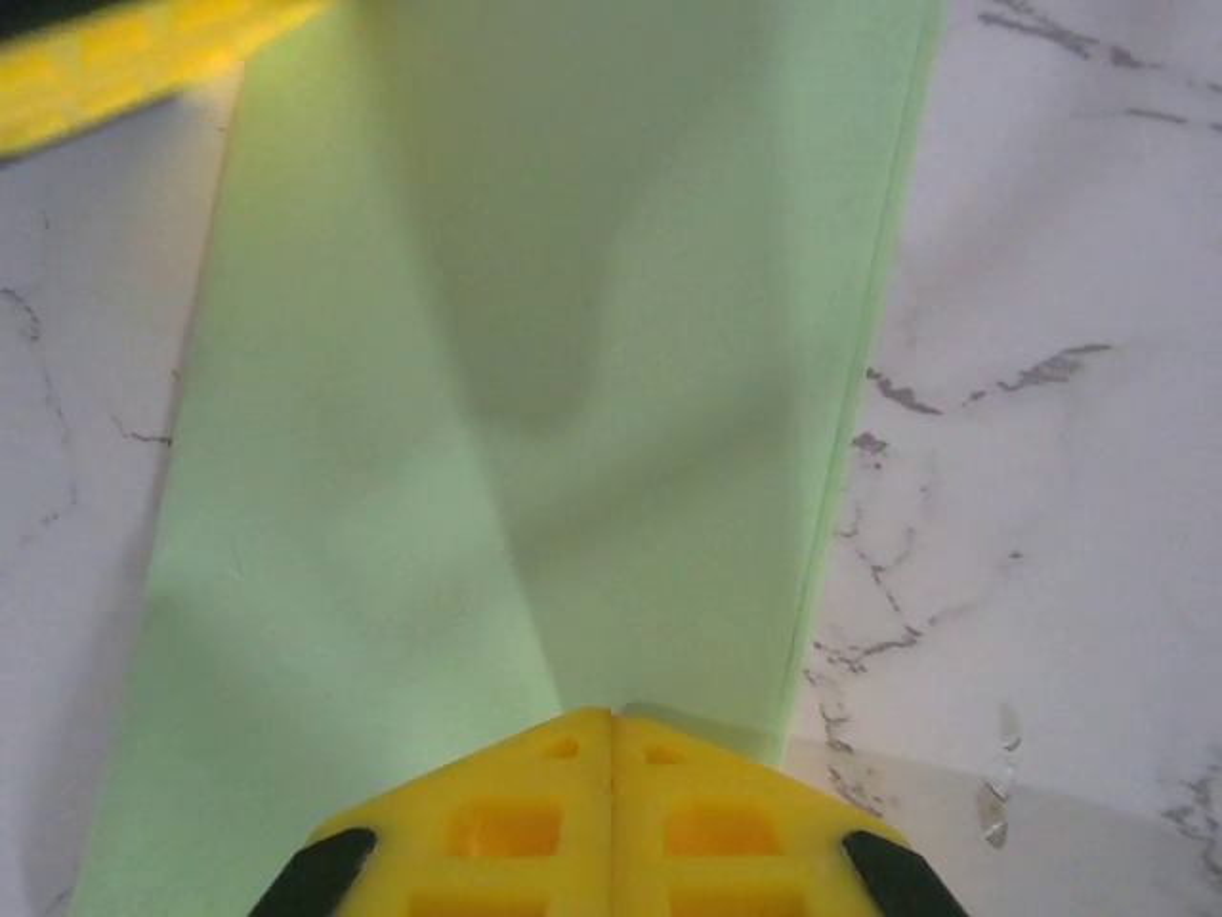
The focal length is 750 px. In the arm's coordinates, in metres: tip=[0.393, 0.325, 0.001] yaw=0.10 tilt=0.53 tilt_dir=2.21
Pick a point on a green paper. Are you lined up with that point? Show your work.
Green paper: at (548, 258)
Going straight down, the gripper lands at: (615, 755)
Offset right in the image ≈ -0.009 m
Offset up in the image ≈ 0.062 m
Image right, in the arm's axes = (cos(yaw), sin(yaw)) = (cos(0.10), sin(0.10)) = (0.995, 0.100)
Image up, in the arm's axes = (-sin(yaw), cos(yaw)) = (-0.100, 0.995)
Move = offset right * image right + offset up * image up = -0.009 * (0.995, 0.100) + 0.062 * (-0.100, 0.995) = (-0.015, 0.061) m
New position = tip + move = (0.393, 0.325) + (-0.015, 0.061) = (0.378, 0.386) m
Length of the move = sqrt((-0.015)^2 + 0.061^2) = 0.063 m
Lined up (within 0.02 m)? 0.063 >= 0.02, so no
